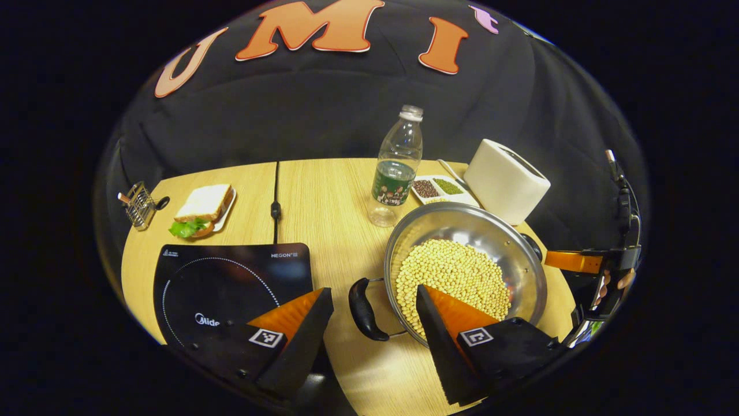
Point (480, 263) has a depth from the camera of 0.260 m.
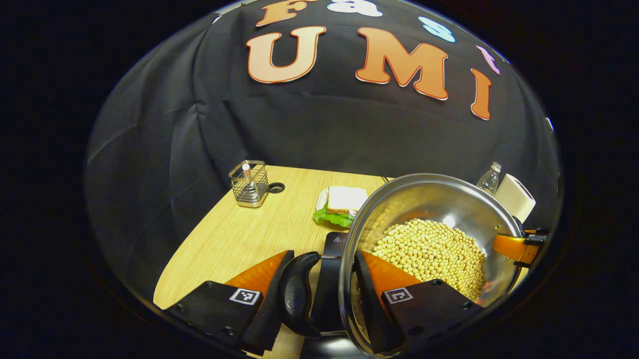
The plate @ (322, 199) has a depth from the camera of 0.389 m.
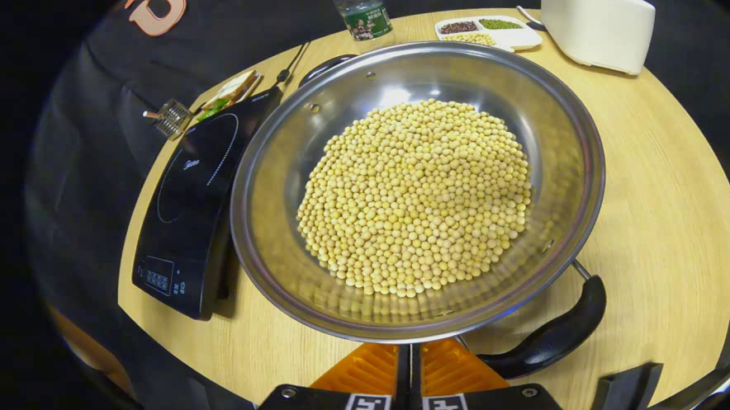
Point (248, 120) has a depth from the camera of 0.335 m.
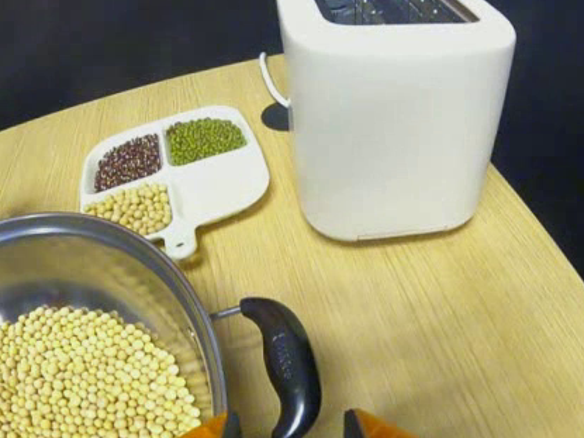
Point (17, 385) has a depth from the camera of 0.235 m.
